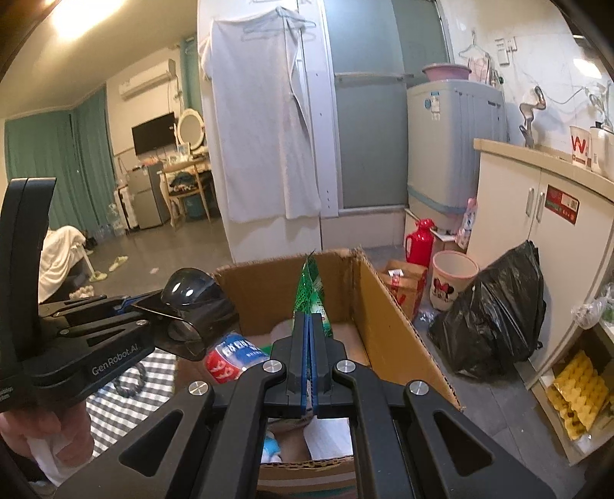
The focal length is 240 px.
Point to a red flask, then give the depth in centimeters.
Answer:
[420,242], 107.2 centimeters

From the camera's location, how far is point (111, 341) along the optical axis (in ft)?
0.251

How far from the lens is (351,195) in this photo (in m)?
1.466

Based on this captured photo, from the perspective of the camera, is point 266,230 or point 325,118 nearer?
point 325,118

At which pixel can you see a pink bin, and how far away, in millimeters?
(451,282), 893 millimeters

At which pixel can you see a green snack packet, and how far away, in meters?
[313,292], 0.149 meters

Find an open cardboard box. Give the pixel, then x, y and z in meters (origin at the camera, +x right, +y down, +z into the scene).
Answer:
[388, 311], at (0.092, 0.061, 0.254)

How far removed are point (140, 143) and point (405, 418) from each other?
365.4cm

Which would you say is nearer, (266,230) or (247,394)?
(247,394)

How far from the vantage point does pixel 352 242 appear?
63.12 inches

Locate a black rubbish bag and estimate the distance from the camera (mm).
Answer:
(495, 311), 599 mm

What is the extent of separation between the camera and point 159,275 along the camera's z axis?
157.2cm

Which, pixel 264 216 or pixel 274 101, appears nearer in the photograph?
pixel 274 101

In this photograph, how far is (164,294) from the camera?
141 millimetres

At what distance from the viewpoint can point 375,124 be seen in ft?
4.032

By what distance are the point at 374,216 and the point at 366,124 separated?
601mm

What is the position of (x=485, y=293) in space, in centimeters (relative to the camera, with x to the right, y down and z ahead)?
(63.4, 12.8, 65.9)

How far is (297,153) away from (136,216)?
2.609 m

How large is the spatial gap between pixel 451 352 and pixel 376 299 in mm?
708

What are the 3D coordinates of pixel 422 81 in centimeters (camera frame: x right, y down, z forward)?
(74.0, -112.7, 106.4)

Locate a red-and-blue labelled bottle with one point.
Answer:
(234, 355)

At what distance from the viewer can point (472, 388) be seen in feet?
2.072

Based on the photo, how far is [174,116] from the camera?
227.4 cm
